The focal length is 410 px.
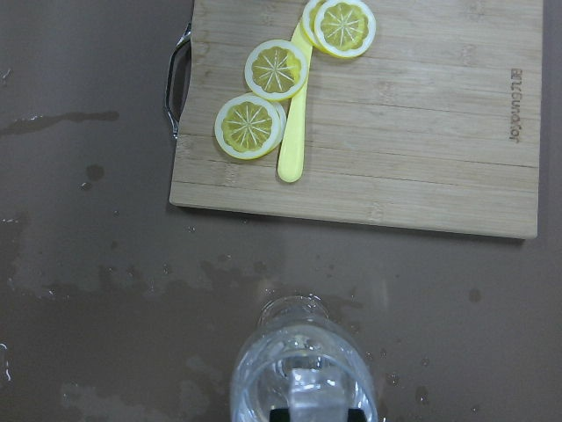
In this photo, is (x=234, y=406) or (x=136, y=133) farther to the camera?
(x=136, y=133)

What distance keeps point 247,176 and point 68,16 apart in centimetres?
24.8

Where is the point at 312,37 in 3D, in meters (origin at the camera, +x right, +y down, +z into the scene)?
(0.027, -0.157, 0.371)

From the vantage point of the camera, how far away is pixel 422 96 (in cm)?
37.4

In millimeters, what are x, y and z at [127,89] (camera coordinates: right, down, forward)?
(-151, -118, 397)

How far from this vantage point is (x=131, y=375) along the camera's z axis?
0.366 meters

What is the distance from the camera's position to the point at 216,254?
1.238 feet

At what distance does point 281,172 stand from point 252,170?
2.7 cm

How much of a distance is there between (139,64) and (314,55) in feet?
0.565

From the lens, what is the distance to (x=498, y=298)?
1.207ft

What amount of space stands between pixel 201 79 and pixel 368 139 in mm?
164

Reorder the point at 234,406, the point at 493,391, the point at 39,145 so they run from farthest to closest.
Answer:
1. the point at 39,145
2. the point at 493,391
3. the point at 234,406

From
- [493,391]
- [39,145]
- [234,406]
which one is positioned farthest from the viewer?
[39,145]

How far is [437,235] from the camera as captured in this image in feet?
1.231

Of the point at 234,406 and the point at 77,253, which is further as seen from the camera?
the point at 77,253

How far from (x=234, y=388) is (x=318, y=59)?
0.300 metres

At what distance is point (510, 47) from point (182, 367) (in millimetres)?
422

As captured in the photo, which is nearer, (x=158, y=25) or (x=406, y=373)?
(x=406, y=373)

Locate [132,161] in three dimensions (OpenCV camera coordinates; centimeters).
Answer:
(-14.3, -4.6, 38.8)

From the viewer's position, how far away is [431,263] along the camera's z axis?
37.3cm

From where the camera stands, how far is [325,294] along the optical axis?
0.371 meters

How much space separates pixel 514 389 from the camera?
359 mm

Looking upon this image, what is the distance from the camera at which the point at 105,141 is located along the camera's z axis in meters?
0.391
